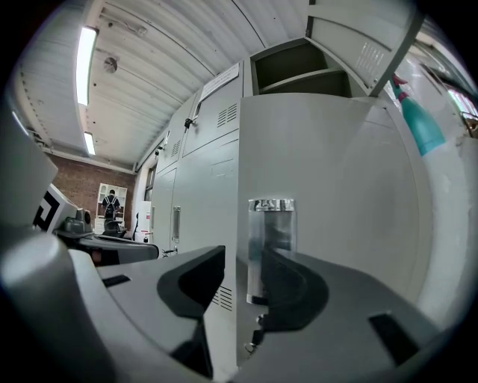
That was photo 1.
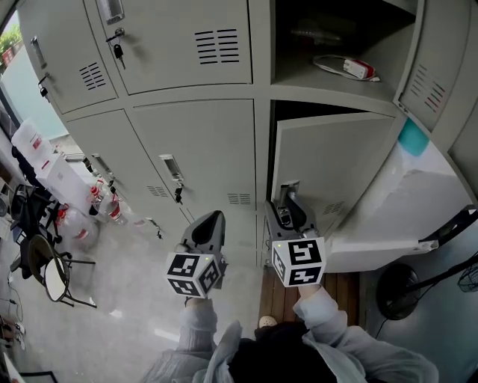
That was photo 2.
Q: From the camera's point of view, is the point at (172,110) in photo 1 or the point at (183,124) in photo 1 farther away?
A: point at (172,110) in photo 1
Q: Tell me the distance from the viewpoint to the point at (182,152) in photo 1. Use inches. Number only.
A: 14.9
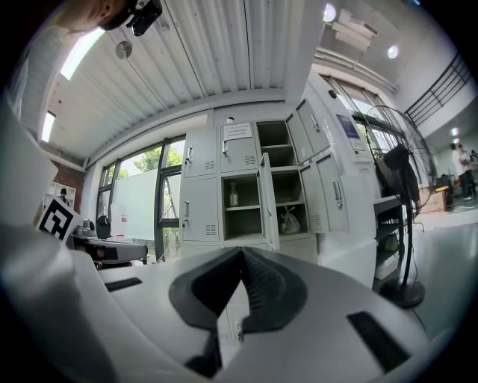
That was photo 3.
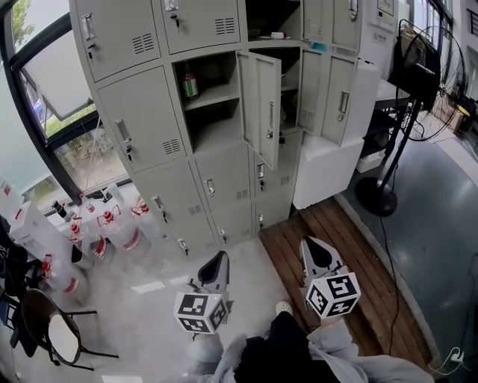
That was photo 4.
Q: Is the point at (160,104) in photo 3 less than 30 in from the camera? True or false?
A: false
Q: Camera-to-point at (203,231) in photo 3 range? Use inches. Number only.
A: 27.2
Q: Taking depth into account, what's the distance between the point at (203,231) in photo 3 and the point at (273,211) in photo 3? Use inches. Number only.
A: 19.3
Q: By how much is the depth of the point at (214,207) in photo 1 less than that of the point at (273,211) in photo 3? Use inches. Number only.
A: 7.8
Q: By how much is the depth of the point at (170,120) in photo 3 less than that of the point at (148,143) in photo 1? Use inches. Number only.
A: 32.1
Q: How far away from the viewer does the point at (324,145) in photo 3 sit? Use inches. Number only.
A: 20.5
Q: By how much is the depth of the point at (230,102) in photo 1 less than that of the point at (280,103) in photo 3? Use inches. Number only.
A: 44.5
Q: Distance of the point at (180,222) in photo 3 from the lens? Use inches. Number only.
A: 28.2
